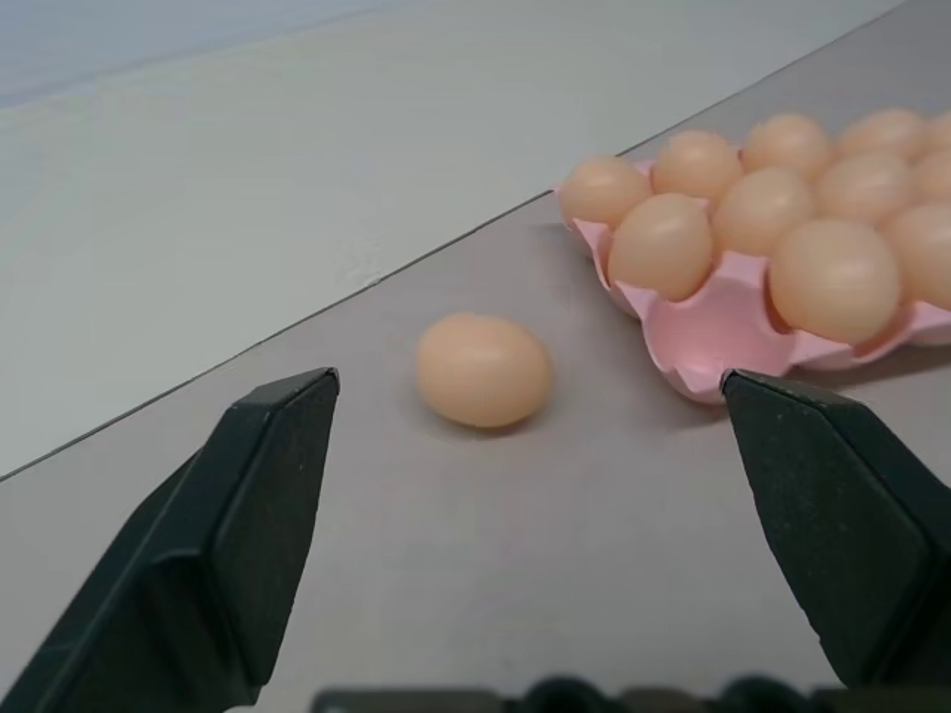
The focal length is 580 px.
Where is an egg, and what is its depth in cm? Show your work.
Location: (483, 372)
Edge pixels: (415, 370), (553, 370)
Size in the image = 553 − 415 = 138 px
Physical size ≈ 4.7 cm
Depth = focal length × physical size / size in the image = 580 × 4.7 / 138 = 19.8 cm
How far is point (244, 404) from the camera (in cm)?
7.8
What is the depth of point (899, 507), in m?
0.062
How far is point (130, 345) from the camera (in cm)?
24.1
